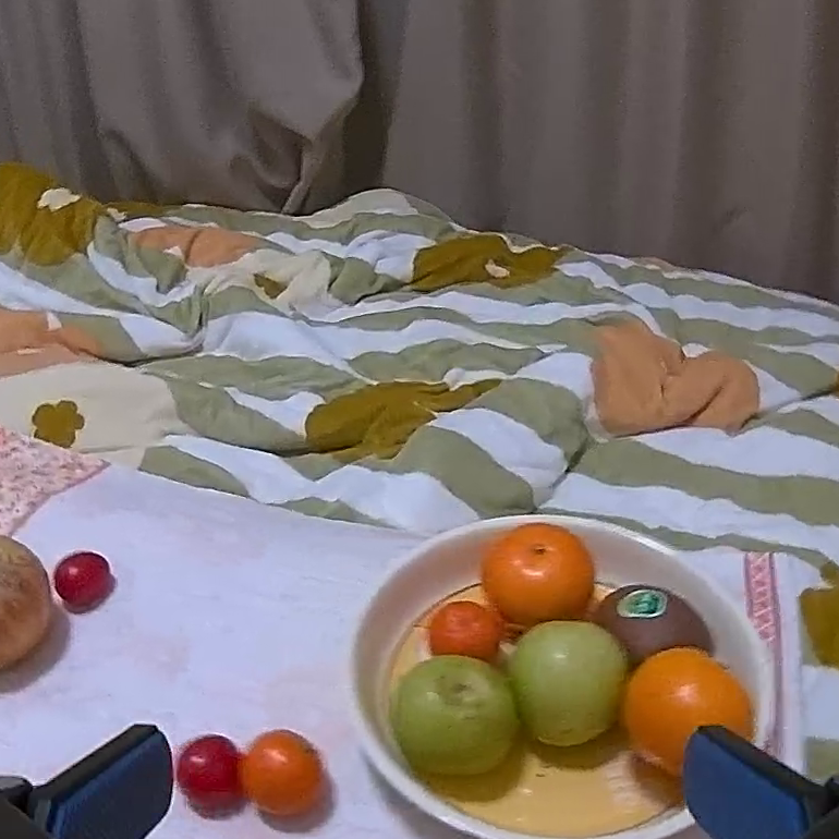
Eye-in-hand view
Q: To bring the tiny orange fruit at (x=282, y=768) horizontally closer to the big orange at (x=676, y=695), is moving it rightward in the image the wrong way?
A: No
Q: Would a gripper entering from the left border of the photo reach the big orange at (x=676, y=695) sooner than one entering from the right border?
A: No
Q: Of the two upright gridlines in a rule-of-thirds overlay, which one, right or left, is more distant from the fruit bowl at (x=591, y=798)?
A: Left
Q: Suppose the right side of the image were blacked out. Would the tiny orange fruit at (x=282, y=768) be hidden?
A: No
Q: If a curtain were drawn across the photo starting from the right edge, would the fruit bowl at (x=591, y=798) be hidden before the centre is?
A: Yes
